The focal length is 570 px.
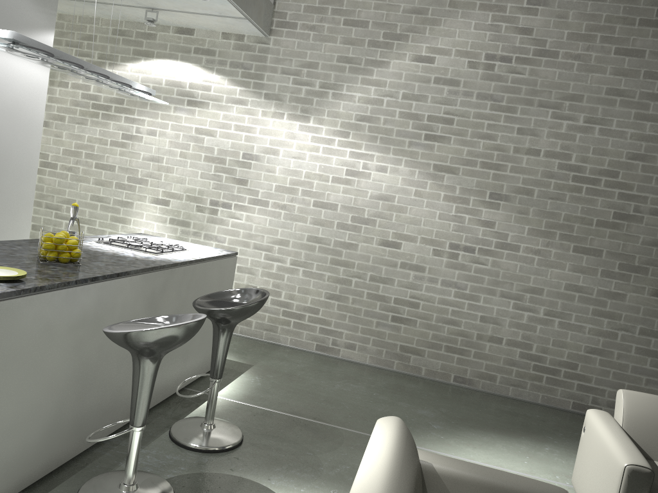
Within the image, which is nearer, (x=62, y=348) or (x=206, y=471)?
(x=62, y=348)

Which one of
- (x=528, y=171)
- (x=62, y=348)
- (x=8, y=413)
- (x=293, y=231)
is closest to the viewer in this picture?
(x=8, y=413)

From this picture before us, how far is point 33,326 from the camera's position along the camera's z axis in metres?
2.46

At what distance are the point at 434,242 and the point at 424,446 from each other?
2065 mm

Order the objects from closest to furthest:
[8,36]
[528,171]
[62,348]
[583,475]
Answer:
[62,348]
[8,36]
[583,475]
[528,171]

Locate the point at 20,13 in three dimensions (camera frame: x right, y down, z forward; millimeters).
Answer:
(-2420, -1829, 4475)

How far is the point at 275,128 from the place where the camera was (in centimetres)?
563

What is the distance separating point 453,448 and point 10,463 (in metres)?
2.71

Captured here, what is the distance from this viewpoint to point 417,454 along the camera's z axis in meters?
2.32

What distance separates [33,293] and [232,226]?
3.38 metres

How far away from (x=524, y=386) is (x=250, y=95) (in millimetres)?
3816

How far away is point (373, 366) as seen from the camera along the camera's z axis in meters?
5.53

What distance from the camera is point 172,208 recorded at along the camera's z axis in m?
5.91

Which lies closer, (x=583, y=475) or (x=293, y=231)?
(x=583, y=475)

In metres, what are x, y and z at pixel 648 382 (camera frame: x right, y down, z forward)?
(2.82, 1.20, 5.03)

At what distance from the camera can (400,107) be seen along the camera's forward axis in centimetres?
536

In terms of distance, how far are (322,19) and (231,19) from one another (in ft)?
2.89

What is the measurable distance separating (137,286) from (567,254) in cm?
374

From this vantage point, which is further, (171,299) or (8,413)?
(171,299)

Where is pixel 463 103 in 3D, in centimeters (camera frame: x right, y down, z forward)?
(124, -132, 524)

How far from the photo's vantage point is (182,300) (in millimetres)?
3849

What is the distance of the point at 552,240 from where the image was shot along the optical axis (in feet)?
16.8

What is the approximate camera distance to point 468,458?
380cm
